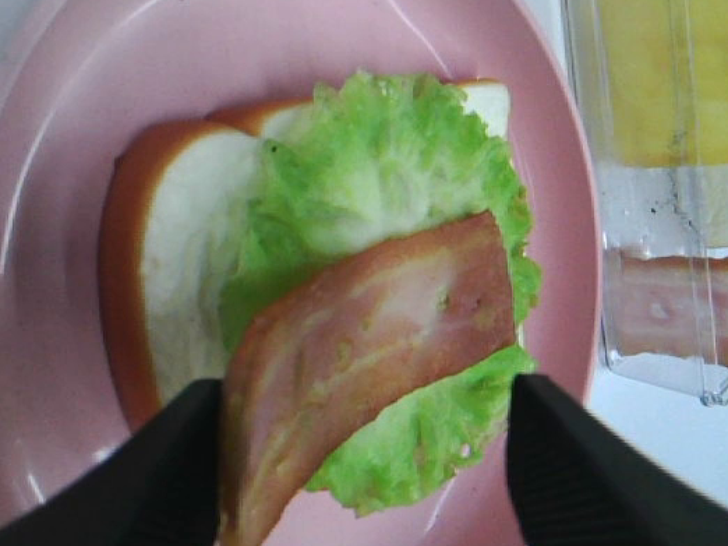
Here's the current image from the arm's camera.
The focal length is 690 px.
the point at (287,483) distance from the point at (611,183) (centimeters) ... 22
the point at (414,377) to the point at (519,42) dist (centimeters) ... 11
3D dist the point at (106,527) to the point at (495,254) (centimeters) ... 15
